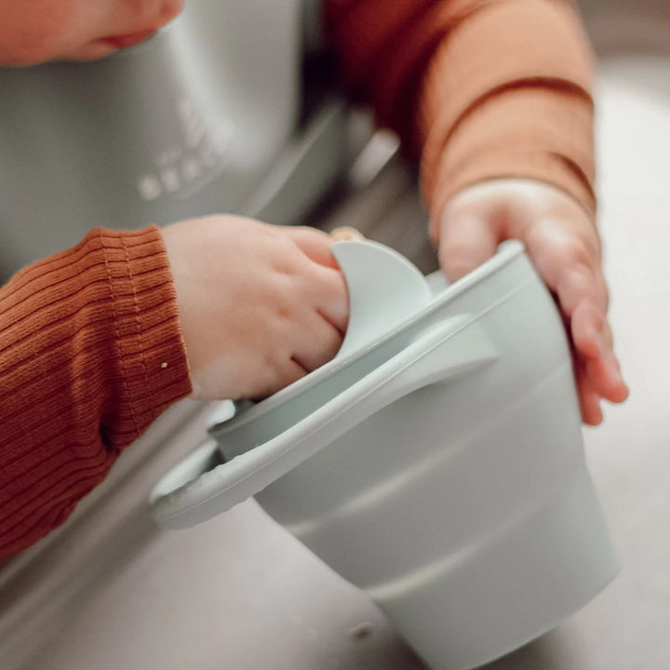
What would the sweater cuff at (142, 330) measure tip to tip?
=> From one end to the other, the sweater cuff at (142, 330) is roughly 0.050 m.
